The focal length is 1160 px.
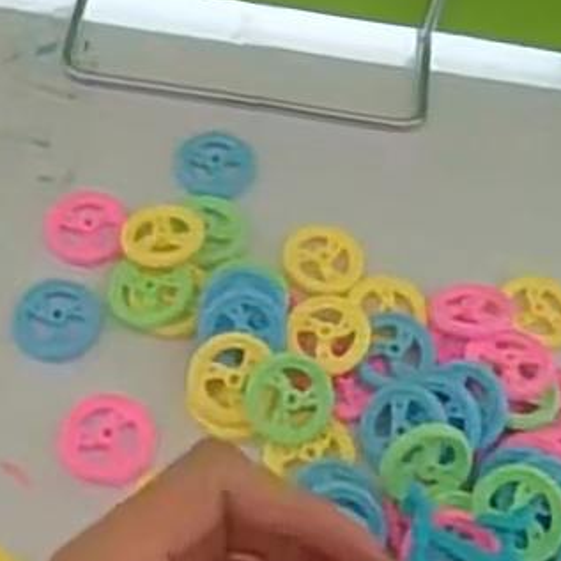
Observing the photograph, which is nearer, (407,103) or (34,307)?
(34,307)

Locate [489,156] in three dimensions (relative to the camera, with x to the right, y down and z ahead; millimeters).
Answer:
(88, -52, 488)

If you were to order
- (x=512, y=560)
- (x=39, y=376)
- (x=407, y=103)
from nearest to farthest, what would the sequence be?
(x=512, y=560)
(x=39, y=376)
(x=407, y=103)

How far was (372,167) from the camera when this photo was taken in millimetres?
477

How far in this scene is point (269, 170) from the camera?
1.551 ft

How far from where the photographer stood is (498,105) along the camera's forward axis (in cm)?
48.3

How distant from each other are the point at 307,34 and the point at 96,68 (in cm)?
9.4

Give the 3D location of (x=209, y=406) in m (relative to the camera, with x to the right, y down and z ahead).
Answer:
(-0.023, 0.041, 0.386)

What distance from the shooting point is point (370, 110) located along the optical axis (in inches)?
18.69

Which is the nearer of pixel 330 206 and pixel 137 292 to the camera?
pixel 137 292

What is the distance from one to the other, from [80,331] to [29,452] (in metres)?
0.04

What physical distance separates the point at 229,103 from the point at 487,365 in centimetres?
15.4

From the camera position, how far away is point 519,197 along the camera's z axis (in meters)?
0.49

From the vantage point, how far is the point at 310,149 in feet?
1.55

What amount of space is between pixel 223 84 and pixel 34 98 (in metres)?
0.08

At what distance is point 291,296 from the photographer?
0.41 m

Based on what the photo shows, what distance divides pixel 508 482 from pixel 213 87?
0.657ft

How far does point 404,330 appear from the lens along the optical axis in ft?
1.34

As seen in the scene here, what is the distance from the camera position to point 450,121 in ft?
1.58

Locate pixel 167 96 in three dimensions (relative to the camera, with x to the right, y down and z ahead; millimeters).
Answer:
(-46, -75, 467)

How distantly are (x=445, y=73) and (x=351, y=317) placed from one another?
0.437 ft

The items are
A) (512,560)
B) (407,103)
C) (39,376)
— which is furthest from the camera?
(407,103)

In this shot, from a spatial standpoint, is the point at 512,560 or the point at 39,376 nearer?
the point at 512,560
